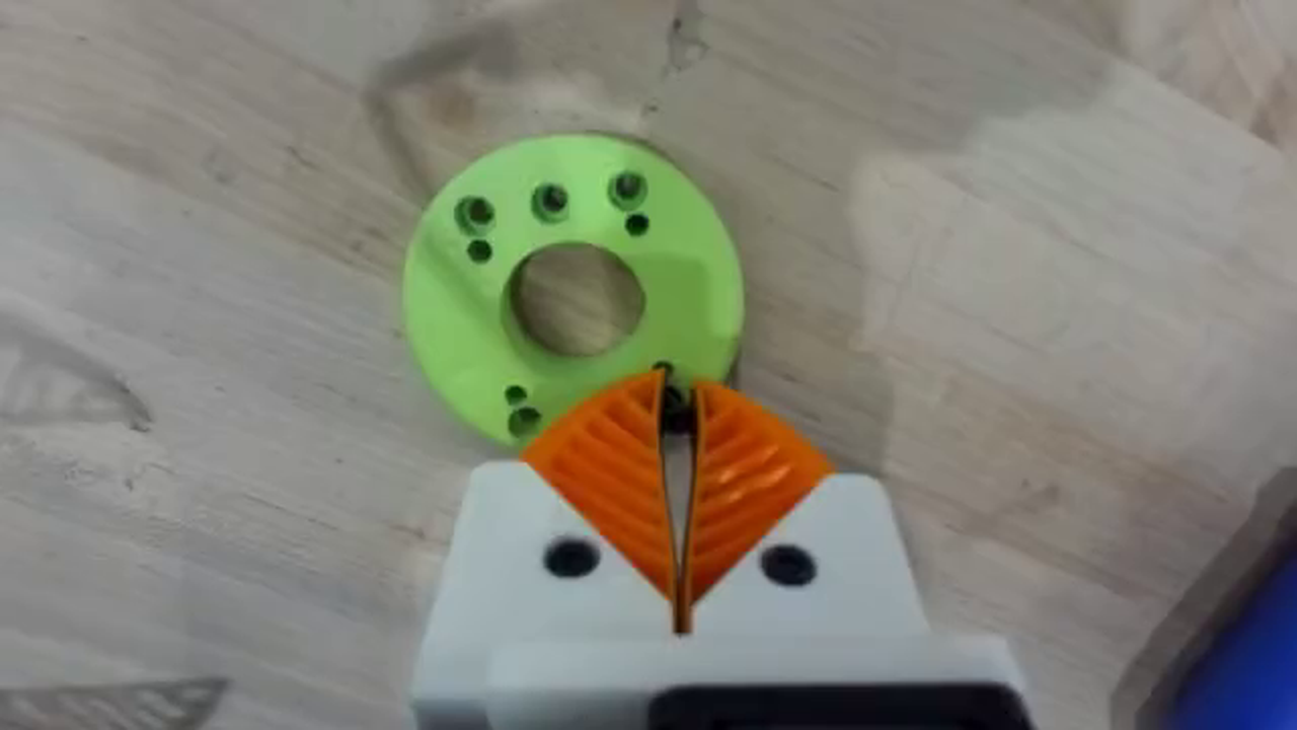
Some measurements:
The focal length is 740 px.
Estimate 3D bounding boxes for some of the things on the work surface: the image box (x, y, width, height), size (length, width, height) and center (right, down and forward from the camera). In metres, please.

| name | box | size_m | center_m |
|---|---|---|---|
| green ring disc | [403, 134, 341, 312] | [0.084, 0.071, 0.020] | [-0.021, -0.023, 0.195] |

